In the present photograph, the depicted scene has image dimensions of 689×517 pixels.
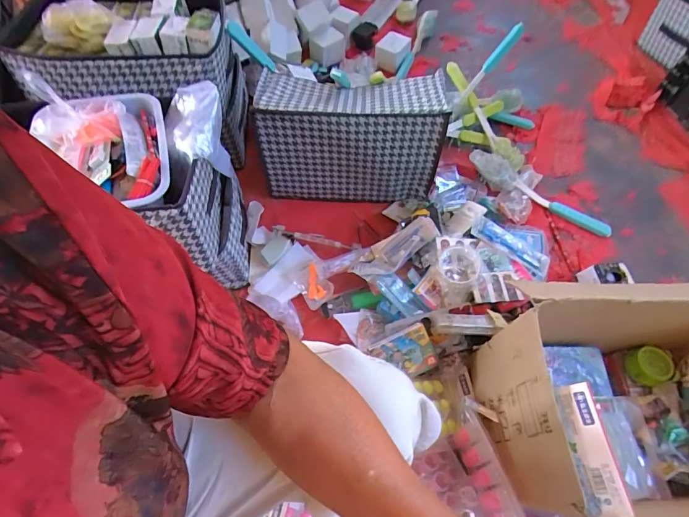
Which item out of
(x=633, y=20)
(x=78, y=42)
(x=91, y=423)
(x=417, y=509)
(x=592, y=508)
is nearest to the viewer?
(x=91, y=423)

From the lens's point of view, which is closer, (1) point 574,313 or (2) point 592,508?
(2) point 592,508

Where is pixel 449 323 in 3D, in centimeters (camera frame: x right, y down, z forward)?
(19.8, 12.2, 73.1)

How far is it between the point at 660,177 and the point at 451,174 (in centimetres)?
58.1

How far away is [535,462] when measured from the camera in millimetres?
544

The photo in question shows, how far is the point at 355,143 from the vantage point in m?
0.83

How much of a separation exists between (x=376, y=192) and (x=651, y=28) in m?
1.22

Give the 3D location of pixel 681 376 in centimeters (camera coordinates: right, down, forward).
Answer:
(61.8, 21.6, 71.4)

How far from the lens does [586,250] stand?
93.1 cm

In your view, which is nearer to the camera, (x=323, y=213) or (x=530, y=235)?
(x=530, y=235)

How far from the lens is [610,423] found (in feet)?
2.05

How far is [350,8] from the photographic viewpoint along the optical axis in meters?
1.32

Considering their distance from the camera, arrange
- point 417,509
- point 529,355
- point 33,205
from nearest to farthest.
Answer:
point 33,205
point 417,509
point 529,355

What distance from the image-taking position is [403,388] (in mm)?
353

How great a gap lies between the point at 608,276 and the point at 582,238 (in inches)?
5.63

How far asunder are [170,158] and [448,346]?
0.62 m

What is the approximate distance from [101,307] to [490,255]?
792 mm

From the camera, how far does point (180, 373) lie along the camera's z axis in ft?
0.72

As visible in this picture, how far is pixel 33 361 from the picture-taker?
0.15 meters

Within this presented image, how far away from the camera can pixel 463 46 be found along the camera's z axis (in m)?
1.52

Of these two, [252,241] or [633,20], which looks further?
[633,20]

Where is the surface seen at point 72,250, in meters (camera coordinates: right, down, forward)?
(-0.104, -0.003, 0.149)

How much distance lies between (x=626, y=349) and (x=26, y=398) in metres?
0.90
